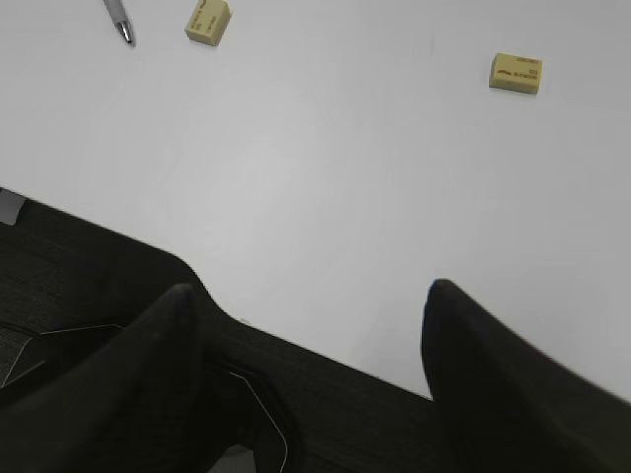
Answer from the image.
Move the jaws to point at the pen at (116, 17): how far each way? Left by 5.4in and up by 2.3in
Move the jaws to point at the eraser at (514, 73): how far each way? Right by 5.7in and up by 1.0in
How far is the pen at (116, 17) in front of your fingers, counting only the direction they point? 11.5in
Along the line the hand is pointing, how far ahead of the fingertips does the eraser at (514, 73) lie? 9.7in
